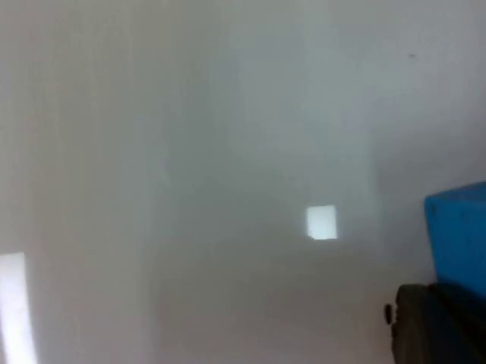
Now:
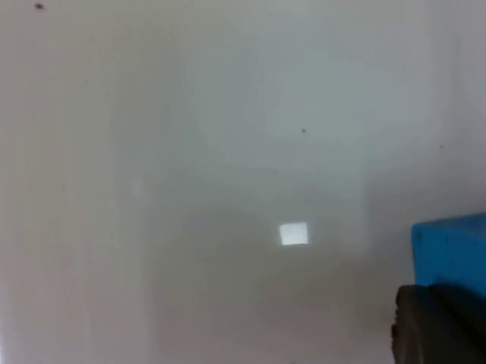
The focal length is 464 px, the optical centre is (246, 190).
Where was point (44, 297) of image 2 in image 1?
[137, 227]
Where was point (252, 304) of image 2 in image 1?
[343, 244]
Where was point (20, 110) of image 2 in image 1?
[114, 34]
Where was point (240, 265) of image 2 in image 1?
[332, 203]
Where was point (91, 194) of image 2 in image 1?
[184, 124]
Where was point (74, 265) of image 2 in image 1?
[167, 196]
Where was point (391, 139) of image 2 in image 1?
out of view
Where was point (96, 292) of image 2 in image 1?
[188, 224]
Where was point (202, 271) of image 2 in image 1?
[293, 207]
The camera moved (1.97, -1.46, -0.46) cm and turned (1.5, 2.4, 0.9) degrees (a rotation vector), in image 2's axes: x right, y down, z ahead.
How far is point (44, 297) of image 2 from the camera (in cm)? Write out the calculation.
In image 1: (137, 227)
Lens distortion: small
Without the rotation = (137, 227) rotated by (-1.5, -2.4, -0.9) degrees = (117, 242)
Parallax in x = 117 − 44 = 73 px
Pixels from centre = 117 − 246 = -129 px
Depth = (focal length × move right − pixels from centre × move ahead) ÷ parallax = (464 × 1.97 − (-129) × (-0.46)) ÷ 73 = (914.08 − 59.34) ÷ 73 = 854.74 ÷ 73 = 11.7 cm
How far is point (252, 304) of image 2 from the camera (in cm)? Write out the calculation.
In image 1: (343, 244)
Lens distortion: small
Without the rotation = (343, 244) rotated by (-1.5, -2.4, -0.9) degrees = (324, 255)
Parallax in x = 324 − 252 = 72 px
Pixels from centre = 324 − 246 = 78 px
Depth = (focal length × move right − pixels from centre × move ahead) ÷ parallax = (464 × 1.97 − 78 × (-0.46)) ÷ 72 = (914.08 − (-35.88)) ÷ 72 = 949.96 ÷ 72 = 13.2 cm
